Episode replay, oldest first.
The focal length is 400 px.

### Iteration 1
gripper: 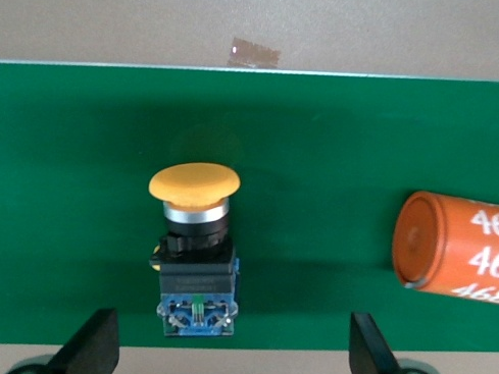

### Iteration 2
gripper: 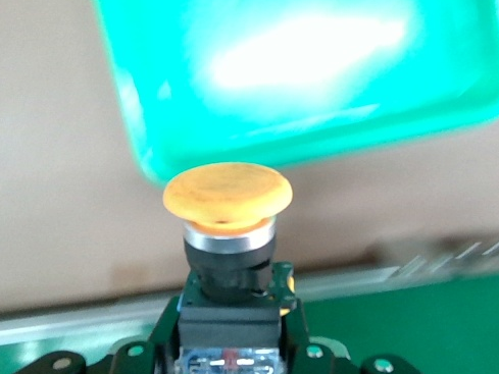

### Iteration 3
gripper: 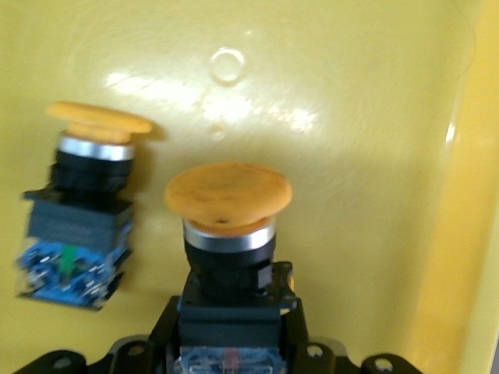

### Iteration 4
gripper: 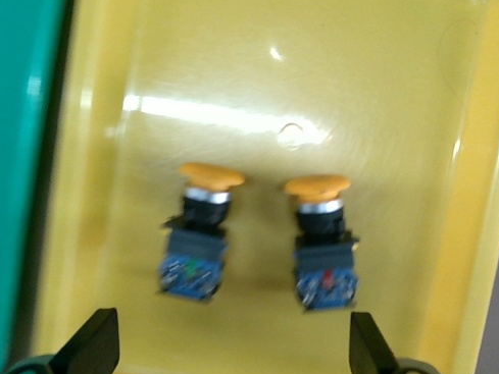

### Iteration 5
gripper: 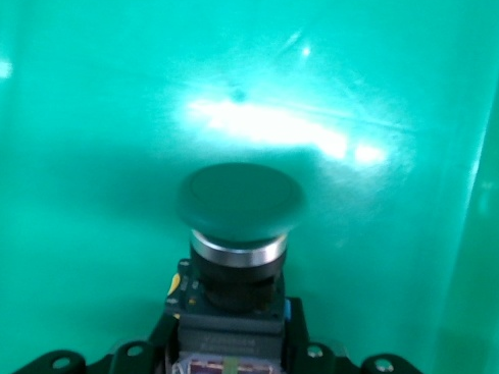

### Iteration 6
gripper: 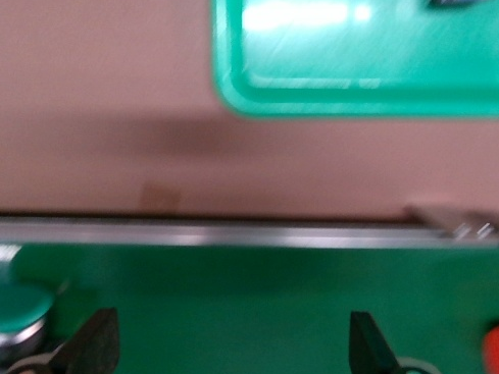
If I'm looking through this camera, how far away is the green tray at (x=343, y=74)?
Close to 27.6 cm.

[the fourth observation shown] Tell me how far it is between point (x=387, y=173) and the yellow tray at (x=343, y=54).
I get 8.2 cm.

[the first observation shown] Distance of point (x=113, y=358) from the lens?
About 14.9 cm from the camera.

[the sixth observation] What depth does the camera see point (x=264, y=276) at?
It's about 24.3 cm away.

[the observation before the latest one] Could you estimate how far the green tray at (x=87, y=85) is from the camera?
17.1 cm, roughly.

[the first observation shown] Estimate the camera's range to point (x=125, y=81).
Looks like 17.5 cm.

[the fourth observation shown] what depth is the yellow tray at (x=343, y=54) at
It's roughly 24.7 cm from the lens.

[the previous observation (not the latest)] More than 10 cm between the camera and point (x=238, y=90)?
Yep

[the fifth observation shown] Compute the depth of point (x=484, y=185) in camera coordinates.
About 16.3 cm from the camera.

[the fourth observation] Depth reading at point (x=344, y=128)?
25.2 cm.

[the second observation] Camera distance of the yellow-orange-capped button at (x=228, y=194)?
The depth is 12.5 cm.

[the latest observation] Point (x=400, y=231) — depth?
Estimated at 24.7 cm.

